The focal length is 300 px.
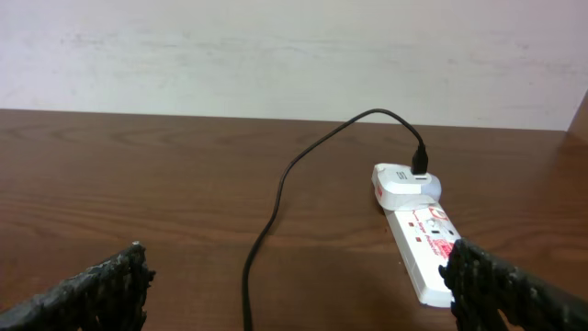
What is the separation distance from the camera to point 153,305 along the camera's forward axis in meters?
0.257

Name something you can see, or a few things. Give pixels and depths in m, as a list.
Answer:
- power strip (422, 244): 0.291 m

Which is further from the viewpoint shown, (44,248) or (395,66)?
(395,66)

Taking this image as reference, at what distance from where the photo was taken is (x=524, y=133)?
0.569 m

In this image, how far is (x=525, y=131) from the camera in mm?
578

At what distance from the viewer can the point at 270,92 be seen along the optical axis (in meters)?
0.588

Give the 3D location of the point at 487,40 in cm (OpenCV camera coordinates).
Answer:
(35.2, -22.1, 53.0)

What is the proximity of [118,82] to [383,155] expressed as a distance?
0.515 m

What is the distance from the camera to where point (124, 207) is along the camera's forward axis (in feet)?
1.209

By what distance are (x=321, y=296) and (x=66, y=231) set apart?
290 mm

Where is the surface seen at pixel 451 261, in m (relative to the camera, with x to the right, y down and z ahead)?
(0.048, 0.029, 0.088)

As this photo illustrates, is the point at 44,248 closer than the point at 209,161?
Yes

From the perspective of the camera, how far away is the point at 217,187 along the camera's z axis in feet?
1.338

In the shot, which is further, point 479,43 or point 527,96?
point 527,96

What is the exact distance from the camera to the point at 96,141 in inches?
20.29

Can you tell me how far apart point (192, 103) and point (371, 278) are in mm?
476

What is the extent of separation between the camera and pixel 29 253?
304mm

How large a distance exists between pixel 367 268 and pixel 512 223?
0.666 ft
